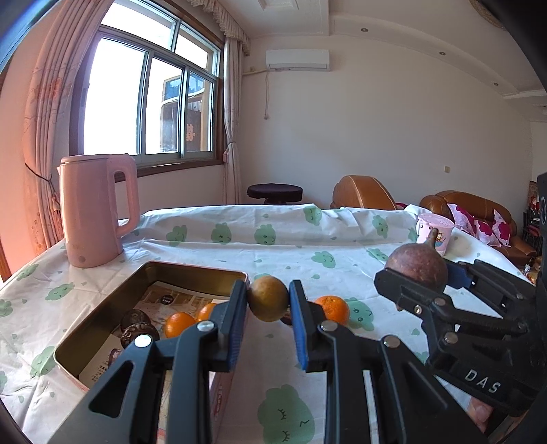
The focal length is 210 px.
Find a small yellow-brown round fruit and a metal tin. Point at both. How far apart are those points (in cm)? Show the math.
Small yellow-brown round fruit: at (267, 298), depth ≈ 11.0 cm
Metal tin: at (102, 336), depth ≈ 15.7 cm
Difference across the image ≈ 20.0 cm
Depth difference = 15.7 - 11.0 = 4.7 cm
Straight-line distance = √(difference across the image² + depth difference²) = √(20.0² + 4.7²) = 20.5 cm
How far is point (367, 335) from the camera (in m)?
0.202
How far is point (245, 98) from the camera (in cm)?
229.1
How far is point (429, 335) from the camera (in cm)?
7.4
